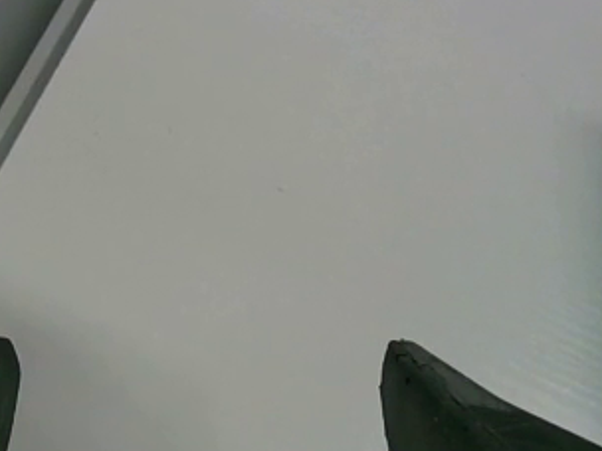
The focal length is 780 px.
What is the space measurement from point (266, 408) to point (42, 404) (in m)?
0.099

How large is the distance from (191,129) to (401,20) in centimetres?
11.6

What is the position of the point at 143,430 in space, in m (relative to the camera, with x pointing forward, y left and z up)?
(0.327, 0.068, -0.089)

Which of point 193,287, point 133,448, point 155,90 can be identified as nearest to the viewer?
point 133,448

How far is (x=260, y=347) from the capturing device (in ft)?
1.113

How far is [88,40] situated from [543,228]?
235 mm

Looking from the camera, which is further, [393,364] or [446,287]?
[446,287]

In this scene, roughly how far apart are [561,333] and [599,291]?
2.6 centimetres

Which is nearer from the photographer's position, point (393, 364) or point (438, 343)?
point (393, 364)

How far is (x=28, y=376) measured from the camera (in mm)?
332

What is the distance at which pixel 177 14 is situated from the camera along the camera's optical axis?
1.275 feet

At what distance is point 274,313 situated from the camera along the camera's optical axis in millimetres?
344

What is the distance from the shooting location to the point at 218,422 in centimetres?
32.9

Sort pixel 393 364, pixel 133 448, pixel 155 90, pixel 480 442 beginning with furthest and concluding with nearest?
pixel 155 90 → pixel 133 448 → pixel 393 364 → pixel 480 442

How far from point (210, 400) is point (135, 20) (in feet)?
0.631

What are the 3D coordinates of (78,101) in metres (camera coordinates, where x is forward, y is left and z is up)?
(0.373, 0.109, 0.060)

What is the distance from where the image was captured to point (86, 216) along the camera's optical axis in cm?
35.5

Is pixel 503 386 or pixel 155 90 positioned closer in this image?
pixel 503 386

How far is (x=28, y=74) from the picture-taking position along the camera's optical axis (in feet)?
1.386

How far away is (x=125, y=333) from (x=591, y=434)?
204mm

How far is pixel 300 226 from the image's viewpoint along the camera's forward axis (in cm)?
35.7

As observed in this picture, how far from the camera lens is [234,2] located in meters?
0.391

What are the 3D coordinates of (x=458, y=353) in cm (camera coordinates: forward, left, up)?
(34.1, -6.7, -5.6)
